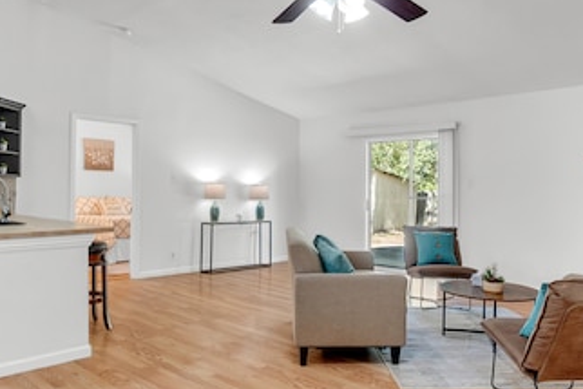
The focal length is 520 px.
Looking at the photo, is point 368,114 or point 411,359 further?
point 368,114

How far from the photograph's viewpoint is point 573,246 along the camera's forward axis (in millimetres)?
5554

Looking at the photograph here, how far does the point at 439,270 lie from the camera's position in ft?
17.2

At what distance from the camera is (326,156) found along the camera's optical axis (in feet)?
27.4

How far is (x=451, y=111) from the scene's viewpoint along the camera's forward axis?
6.67m

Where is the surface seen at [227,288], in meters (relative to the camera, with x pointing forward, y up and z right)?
(6.30, -1.13, -0.77)

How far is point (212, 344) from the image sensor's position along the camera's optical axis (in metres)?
4.07

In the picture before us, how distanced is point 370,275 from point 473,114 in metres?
3.76

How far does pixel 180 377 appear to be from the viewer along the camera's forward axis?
3.38m

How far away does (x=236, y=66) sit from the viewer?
686 centimetres

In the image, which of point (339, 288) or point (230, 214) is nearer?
point (339, 288)

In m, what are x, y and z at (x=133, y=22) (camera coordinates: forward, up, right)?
(6.12, 2.03, -1.86)

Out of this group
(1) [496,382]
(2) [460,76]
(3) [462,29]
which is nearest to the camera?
(1) [496,382]

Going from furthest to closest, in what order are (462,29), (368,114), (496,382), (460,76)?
(368,114) > (460,76) > (462,29) > (496,382)

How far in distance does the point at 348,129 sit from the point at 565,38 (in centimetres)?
367

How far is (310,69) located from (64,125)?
3056 millimetres

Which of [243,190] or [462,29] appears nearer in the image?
[462,29]

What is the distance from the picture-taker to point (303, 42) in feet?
19.3

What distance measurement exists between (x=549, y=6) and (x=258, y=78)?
3897mm

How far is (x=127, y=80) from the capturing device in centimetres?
677

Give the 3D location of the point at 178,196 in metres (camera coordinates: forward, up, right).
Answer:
(7.29, -0.02, -1.58)

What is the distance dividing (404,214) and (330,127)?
183 cm

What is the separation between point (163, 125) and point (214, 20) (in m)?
1.98
